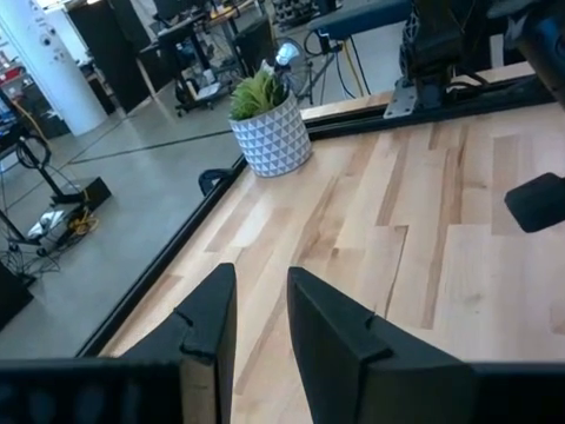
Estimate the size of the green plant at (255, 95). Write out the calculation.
Real size ≈ 10.5 cm
Opposite edges: (230, 110), (279, 82)
Apparent size = √((279 − 230)² + (110 − 82)²) = 56 px
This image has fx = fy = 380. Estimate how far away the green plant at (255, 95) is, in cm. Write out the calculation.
Depth = focal length × real size / apparent size = 380 × 10.5 / 56 = 71.2 cm
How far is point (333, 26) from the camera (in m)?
1.045
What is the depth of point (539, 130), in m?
0.524
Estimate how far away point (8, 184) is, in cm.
420.4
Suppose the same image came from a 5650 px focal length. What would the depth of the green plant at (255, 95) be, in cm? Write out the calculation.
Depth = focal length × real size / apparent size = 5650 × 10.5 / 56 = 1059.4 cm
